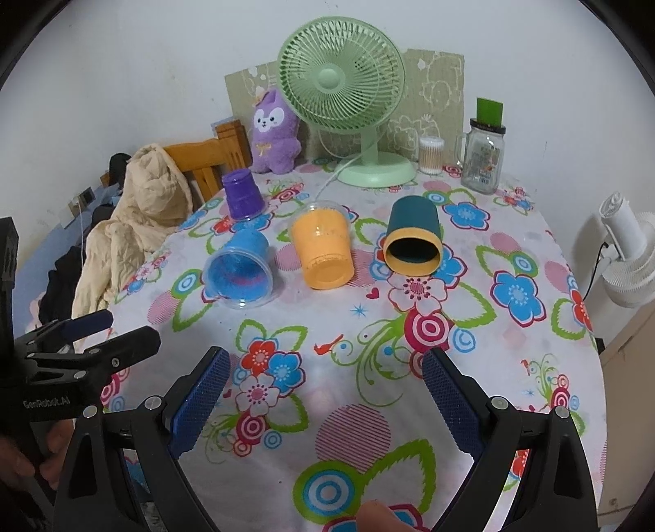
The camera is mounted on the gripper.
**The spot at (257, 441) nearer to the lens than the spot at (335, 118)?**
yes

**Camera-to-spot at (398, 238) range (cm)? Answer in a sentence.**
The camera is 25.0 centimeters from the spot at (398, 238).

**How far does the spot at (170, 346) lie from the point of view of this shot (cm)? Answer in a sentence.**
Its depth is about 25.1 centimeters.

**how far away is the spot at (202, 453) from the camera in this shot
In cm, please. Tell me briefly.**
16.3 centimeters, roughly.

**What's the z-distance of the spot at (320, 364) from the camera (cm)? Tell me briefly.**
About 21.9 centimeters.

